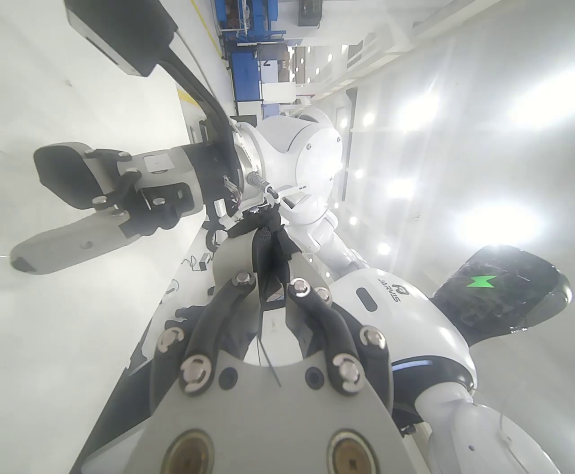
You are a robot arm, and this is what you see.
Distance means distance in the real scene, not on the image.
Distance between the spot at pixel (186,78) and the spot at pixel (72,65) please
approximately 0.337 metres

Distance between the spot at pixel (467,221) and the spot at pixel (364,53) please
approximately 4.398 metres

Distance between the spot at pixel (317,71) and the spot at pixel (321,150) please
approximately 7.769 metres

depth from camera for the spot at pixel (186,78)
approximately 0.130 metres

